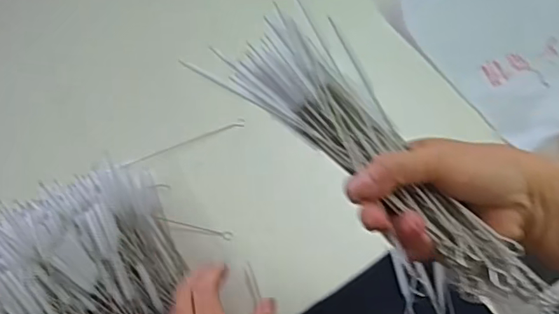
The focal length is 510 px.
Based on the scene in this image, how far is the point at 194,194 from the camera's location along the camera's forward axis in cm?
59.1

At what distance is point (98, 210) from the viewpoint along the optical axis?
494 millimetres

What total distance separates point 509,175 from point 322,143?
11.1 centimetres

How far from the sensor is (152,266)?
52.6 centimetres

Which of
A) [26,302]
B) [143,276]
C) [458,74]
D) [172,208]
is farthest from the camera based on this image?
[458,74]

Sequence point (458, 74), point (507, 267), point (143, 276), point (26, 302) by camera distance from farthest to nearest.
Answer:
point (458, 74), point (143, 276), point (26, 302), point (507, 267)

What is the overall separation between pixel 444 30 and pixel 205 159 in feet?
1.137

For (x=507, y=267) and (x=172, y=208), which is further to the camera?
(x=172, y=208)

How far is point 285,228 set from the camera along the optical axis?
0.572m

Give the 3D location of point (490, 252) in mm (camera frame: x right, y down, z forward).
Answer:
(115, 53, 296)

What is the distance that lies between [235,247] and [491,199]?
0.322 m

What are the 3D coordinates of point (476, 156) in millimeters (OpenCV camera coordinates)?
(112, -1, 308)

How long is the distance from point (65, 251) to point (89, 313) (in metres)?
0.065

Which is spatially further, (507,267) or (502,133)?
(502,133)

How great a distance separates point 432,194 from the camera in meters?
0.315

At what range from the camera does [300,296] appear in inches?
21.78

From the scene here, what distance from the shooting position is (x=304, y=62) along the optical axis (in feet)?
1.127

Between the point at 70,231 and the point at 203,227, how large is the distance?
150 millimetres

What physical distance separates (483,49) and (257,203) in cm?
35.1

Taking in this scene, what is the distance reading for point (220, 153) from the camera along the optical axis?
60.1cm

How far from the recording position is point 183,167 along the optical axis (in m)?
0.598

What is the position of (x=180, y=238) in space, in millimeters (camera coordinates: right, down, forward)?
(-114, 92, 569)
